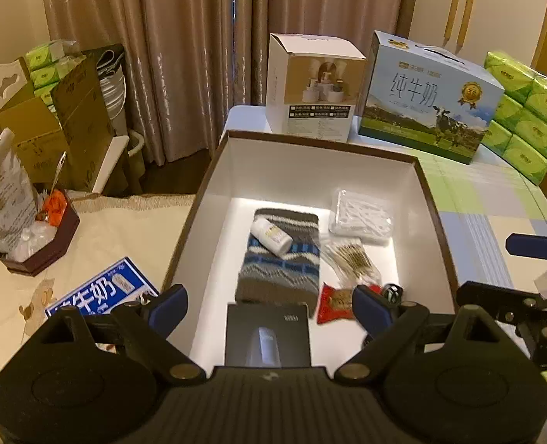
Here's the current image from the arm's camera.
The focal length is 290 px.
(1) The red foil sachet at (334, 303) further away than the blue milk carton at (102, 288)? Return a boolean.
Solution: false
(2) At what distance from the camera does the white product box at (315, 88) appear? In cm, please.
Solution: 41.5 cm
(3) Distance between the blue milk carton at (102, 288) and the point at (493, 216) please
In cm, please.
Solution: 77.2 cm
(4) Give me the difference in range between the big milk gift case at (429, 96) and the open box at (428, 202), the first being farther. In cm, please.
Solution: 16.2 cm
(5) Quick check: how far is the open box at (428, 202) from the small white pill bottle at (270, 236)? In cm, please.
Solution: 18.3 cm
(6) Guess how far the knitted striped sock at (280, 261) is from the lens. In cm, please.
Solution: 32.6 cm
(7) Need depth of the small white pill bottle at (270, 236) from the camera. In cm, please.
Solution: 33.0 cm
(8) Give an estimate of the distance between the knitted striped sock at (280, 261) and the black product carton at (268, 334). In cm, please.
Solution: 9.7 cm
